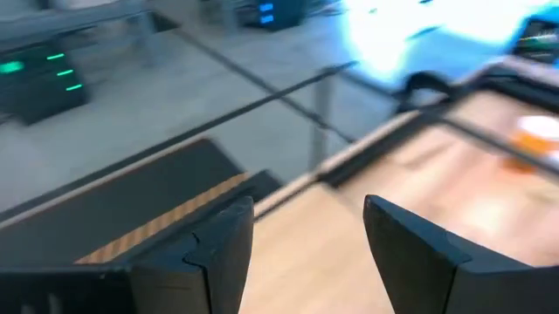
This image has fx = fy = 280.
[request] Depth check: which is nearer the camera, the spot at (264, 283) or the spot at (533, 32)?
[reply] The spot at (264, 283).
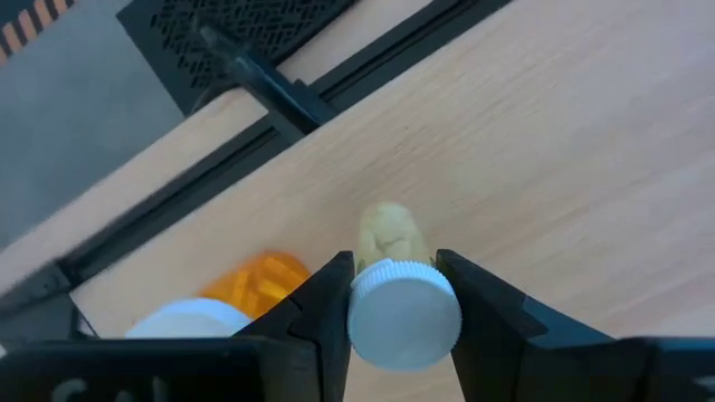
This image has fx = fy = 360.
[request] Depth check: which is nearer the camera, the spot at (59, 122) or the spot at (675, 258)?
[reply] The spot at (675, 258).
